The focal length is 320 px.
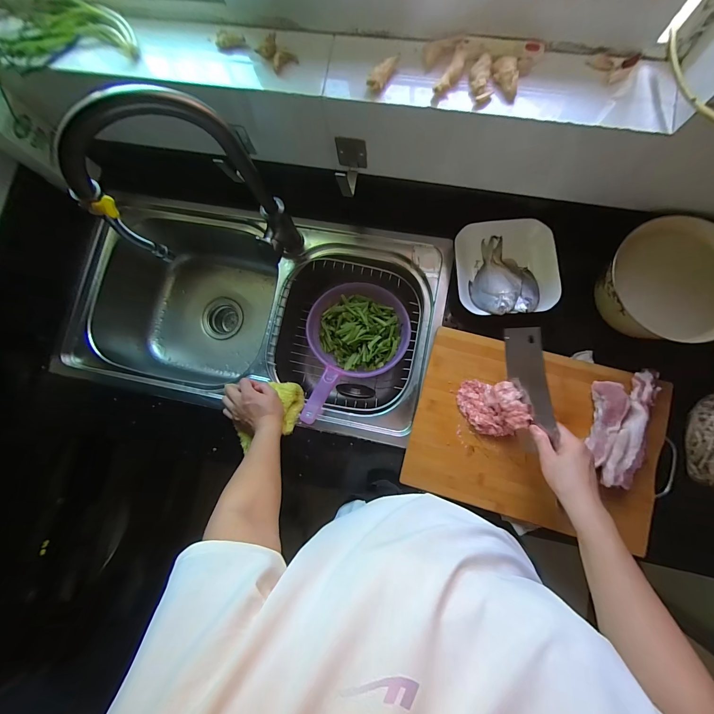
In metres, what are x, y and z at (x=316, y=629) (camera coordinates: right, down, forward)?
(-0.028, 0.187, 0.221)

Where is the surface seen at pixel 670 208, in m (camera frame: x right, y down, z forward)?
(0.515, -0.244, 0.528)

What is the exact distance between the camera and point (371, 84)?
1.420 ft

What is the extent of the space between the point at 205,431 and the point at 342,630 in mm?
1106

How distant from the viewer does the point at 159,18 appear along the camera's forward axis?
488 mm

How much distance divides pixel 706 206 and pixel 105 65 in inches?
37.56

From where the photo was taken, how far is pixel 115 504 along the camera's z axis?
2.700 ft

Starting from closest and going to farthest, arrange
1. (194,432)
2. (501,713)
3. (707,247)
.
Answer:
1. (501,713)
2. (707,247)
3. (194,432)

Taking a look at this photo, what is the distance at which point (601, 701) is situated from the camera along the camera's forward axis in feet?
0.676

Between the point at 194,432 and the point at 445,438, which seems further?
the point at 194,432

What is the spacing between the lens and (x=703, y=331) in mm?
492

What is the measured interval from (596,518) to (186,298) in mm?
1020

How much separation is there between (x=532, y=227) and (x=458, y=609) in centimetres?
60.3

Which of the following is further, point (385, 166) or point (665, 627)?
point (385, 166)

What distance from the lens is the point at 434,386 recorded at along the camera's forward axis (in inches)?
22.80

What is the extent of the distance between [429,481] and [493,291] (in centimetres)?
36.3

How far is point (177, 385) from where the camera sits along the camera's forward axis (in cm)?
69.6

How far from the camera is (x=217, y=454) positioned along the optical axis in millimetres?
1197

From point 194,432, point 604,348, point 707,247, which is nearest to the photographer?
point 707,247

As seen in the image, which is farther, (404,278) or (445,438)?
(404,278)

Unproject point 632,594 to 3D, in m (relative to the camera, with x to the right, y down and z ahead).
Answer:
(0.299, 0.258, 0.348)

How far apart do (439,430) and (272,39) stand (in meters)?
0.647

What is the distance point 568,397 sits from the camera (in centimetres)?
55.6
